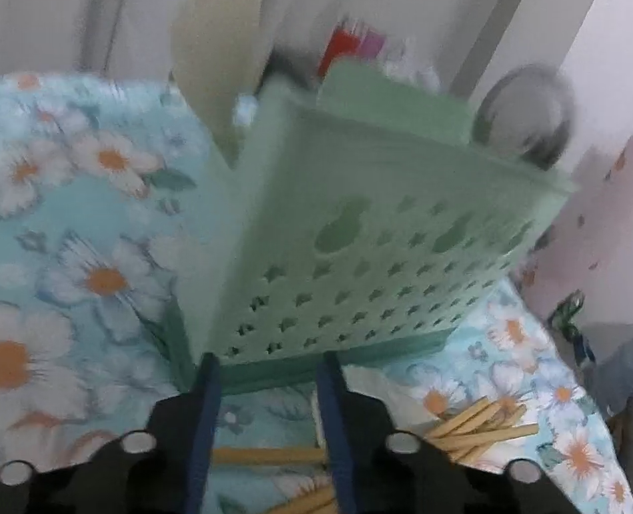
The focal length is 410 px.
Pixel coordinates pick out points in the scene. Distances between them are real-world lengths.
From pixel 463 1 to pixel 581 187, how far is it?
0.823 m

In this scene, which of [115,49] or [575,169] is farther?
[575,169]

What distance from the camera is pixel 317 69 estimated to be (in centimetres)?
106.0

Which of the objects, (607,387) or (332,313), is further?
(607,387)

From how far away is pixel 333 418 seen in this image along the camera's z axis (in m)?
0.090

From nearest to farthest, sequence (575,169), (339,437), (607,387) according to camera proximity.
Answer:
1. (339,437)
2. (607,387)
3. (575,169)

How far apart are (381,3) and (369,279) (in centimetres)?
130.0

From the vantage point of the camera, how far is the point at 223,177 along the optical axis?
129 millimetres

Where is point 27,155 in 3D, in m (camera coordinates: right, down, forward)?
(-0.179, -0.067, 0.206)

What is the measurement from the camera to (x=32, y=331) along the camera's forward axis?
13.5 centimetres

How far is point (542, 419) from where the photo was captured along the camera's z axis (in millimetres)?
254

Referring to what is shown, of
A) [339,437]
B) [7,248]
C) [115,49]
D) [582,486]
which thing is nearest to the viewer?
[339,437]

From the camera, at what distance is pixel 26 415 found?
0.111 m

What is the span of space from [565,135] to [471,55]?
4.917ft

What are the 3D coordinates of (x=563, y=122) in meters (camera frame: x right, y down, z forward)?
(0.113, -0.060, 0.154)

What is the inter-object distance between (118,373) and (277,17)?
1149mm

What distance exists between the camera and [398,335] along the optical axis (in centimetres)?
22.2

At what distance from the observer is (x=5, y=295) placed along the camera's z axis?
0.141m

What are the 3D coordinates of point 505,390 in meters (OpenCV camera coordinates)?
(0.136, 0.091, 0.258)

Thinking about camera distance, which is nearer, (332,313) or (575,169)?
(332,313)

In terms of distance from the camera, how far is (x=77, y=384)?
132 millimetres

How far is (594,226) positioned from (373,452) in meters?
1.594

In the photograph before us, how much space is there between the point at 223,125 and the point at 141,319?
107mm
